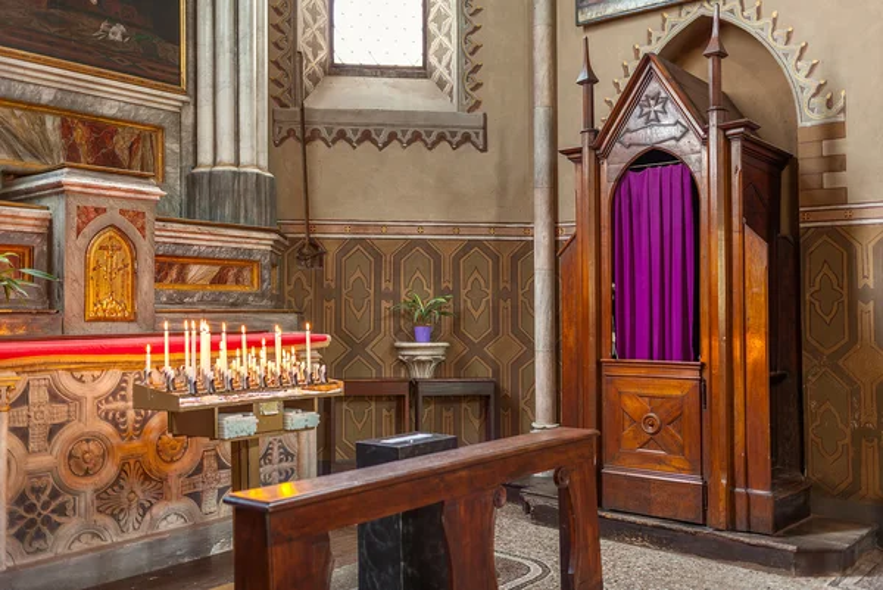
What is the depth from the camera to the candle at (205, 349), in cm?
376.6
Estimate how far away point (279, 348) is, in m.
3.982
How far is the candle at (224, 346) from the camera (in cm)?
373.7
